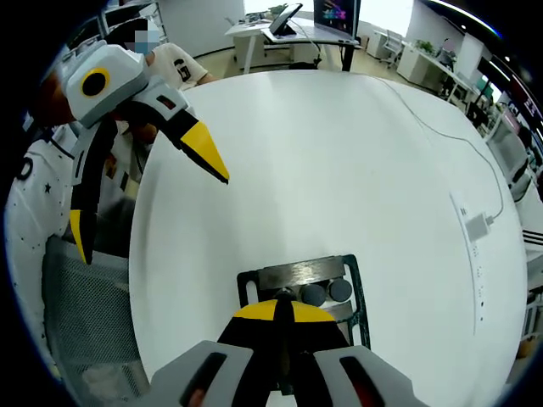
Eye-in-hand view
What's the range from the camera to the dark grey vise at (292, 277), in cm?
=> 15.0 centimetres
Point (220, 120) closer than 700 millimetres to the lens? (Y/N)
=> Y
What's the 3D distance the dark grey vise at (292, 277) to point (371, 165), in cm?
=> 20.8 centimetres
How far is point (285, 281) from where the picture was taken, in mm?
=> 148 millimetres
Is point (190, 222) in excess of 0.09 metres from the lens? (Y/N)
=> Y
